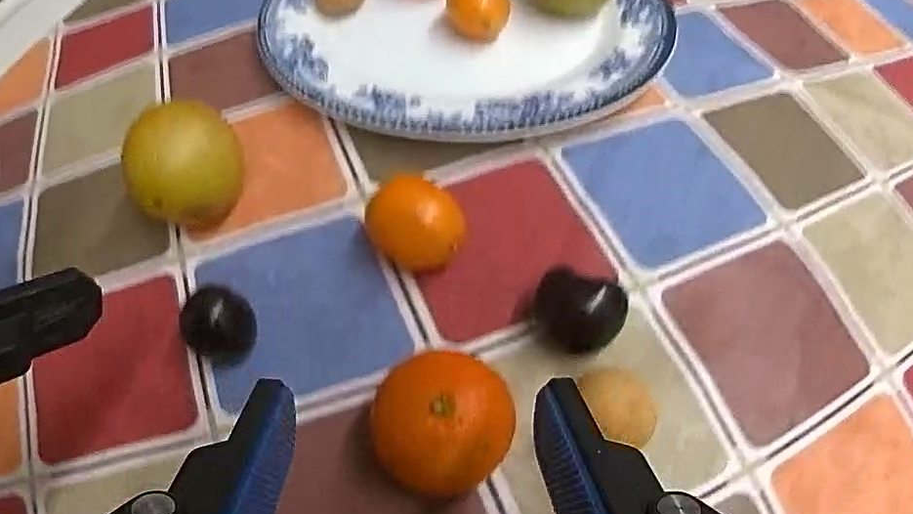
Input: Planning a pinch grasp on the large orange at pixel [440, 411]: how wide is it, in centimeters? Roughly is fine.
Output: roughly 4 centimeters
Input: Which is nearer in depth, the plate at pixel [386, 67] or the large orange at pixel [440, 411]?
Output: It looks like the large orange is nearer.
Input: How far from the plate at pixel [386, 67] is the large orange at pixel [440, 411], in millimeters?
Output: Best guess: 179 millimeters.
